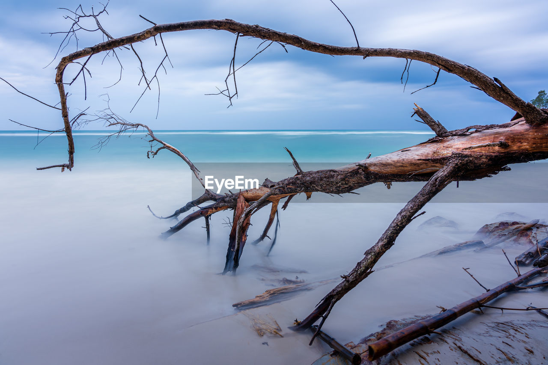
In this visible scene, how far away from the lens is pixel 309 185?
263 cm

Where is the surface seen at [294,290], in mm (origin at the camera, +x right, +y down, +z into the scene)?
(183, 950, 2547)

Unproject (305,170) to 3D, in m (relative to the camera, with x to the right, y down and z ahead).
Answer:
(1.24, -0.48, 11.59)

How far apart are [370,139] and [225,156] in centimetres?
1995

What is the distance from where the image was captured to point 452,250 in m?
3.22

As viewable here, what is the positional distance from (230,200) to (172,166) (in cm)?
955

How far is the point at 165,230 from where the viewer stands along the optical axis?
466 centimetres

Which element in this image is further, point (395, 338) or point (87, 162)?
point (87, 162)

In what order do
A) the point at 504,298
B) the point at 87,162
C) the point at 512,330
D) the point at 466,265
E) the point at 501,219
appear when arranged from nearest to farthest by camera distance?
the point at 512,330
the point at 504,298
the point at 466,265
the point at 501,219
the point at 87,162

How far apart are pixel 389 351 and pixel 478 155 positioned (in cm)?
135

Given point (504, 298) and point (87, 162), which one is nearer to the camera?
point (504, 298)

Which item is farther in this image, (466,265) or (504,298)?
(466,265)

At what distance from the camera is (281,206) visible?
5.97 meters

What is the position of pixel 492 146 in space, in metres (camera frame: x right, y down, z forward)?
(1.41, -0.23, 1.86)

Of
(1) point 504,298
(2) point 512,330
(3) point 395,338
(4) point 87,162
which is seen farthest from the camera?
(4) point 87,162

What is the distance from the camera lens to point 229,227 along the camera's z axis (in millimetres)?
4766

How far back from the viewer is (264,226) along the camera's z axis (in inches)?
192

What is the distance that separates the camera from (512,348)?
5.06 feet

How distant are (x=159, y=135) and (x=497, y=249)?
51924 mm

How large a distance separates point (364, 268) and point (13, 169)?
14051 mm

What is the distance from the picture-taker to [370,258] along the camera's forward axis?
1.58 metres

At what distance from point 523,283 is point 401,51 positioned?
6.68ft

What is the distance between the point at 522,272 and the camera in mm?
2609
